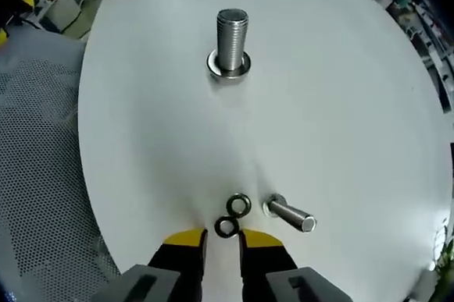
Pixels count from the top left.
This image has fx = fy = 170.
Operator: What width must the gripper clear to close on the small steel washer at (241, 197) (cm)?
Robot: Approx. 1.9cm
Operator: Say the depth of the small steel washer at (241, 197). [cm]
Robot: Approx. 12.1cm
